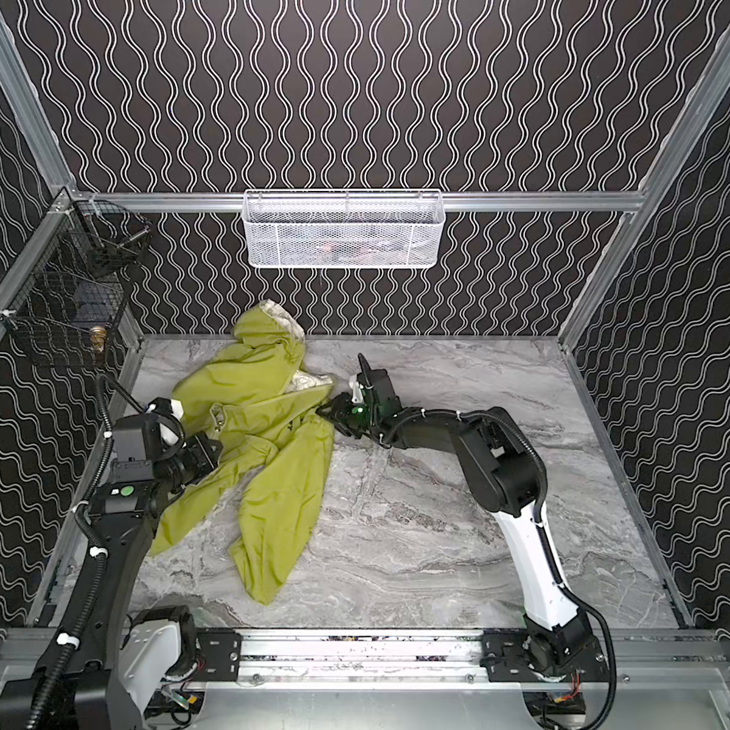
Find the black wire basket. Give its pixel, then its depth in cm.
(66, 298), 94.9 cm
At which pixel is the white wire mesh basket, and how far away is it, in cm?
(399, 235), 96.0 cm
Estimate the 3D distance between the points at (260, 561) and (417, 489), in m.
0.354
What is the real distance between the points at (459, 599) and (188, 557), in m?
0.508
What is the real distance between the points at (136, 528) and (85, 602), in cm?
9.5
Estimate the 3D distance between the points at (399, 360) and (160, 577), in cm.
73.6
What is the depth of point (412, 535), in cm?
89.0
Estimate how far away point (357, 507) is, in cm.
92.8
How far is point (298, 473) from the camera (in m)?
0.928
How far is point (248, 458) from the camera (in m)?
0.933
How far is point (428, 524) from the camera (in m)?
0.906
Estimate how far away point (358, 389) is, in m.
0.886
